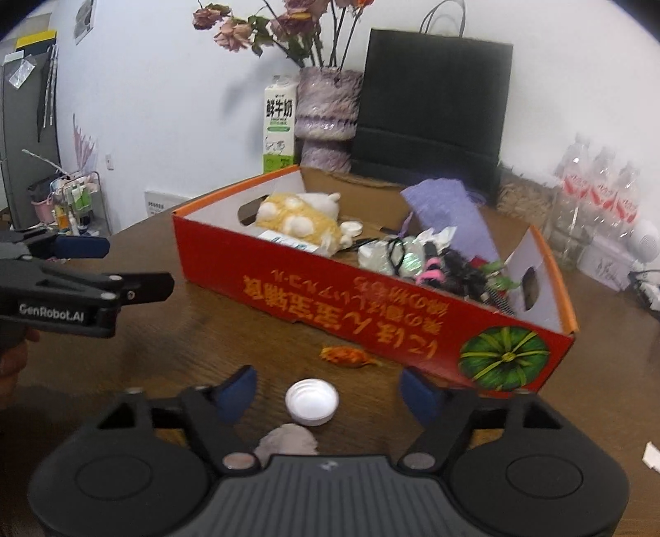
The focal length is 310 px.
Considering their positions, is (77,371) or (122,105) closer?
(77,371)

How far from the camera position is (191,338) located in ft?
0.733

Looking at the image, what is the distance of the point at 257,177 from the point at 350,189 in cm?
12.7

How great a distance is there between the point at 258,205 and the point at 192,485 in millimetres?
338

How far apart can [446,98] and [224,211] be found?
1.275ft

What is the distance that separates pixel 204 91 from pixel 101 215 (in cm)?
117.8

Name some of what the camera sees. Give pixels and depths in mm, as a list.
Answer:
- orange wrapped candy [347, 356]: 205 mm
- red cardboard box [314, 298]: 216 mm
- purple pouch [450, 211]: 294 mm
- yellow plush toy [298, 219]: 291 mm
- white bottle cap [312, 401]: 177 mm

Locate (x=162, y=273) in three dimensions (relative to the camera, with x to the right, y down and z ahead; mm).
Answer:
(-104, -15, 169)

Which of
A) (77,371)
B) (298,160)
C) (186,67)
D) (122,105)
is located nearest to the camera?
(77,371)

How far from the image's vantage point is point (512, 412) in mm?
70

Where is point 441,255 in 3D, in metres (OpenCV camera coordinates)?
(0.092, -0.035, 0.240)

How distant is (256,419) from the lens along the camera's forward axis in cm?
17.3

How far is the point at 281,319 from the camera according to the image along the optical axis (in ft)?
0.816

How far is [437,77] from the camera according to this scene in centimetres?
38.1

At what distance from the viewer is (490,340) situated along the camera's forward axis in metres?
0.169

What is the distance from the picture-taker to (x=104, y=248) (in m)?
0.214

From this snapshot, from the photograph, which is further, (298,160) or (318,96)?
(298,160)

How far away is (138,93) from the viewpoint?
839mm
